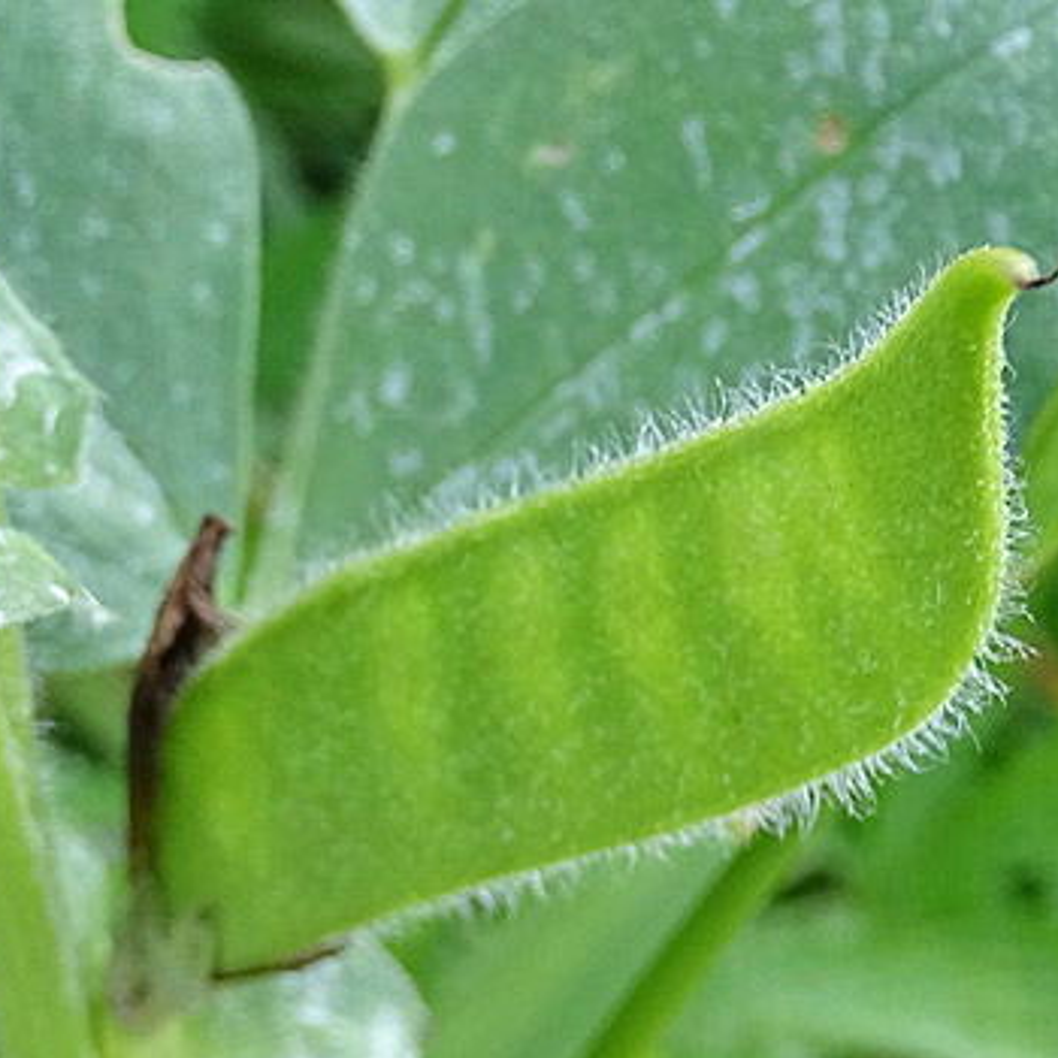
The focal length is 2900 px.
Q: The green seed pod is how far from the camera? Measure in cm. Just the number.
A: 11.4
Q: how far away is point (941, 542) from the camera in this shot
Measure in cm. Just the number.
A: 10.3
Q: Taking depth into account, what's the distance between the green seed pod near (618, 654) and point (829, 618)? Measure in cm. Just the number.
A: 1.0
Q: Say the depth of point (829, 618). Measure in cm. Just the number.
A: 10.8
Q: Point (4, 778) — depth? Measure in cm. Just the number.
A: 12.2
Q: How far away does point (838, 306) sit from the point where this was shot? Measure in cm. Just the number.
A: 13.6
